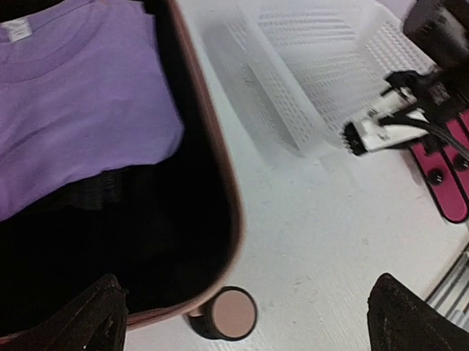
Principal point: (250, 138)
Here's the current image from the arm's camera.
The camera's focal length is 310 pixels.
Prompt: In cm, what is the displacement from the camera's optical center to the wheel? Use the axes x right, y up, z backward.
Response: [-2.1, -15.9, -24.7]

